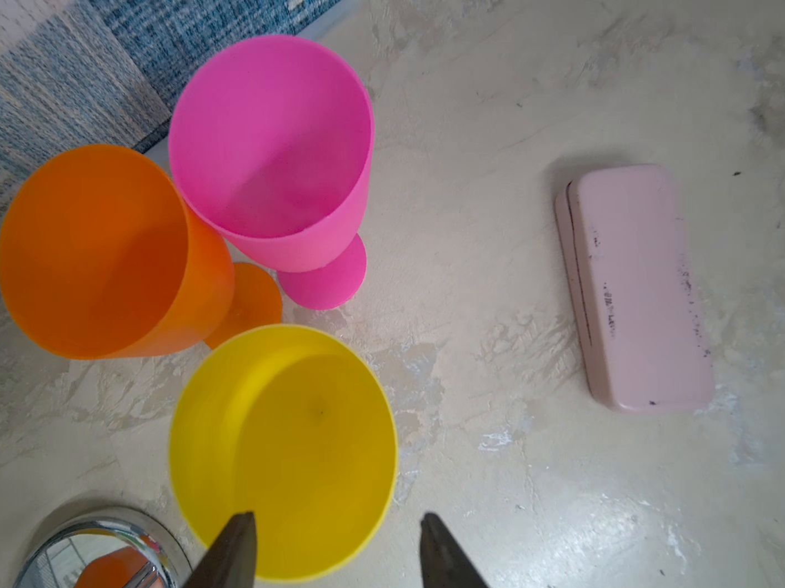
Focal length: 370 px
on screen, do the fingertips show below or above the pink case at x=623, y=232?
In the photo, the fingertips are below the pink case at x=623, y=232.
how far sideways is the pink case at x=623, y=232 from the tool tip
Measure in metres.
0.205 metres to the right.
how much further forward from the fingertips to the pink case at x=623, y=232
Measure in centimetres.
20.3 centimetres ahead.
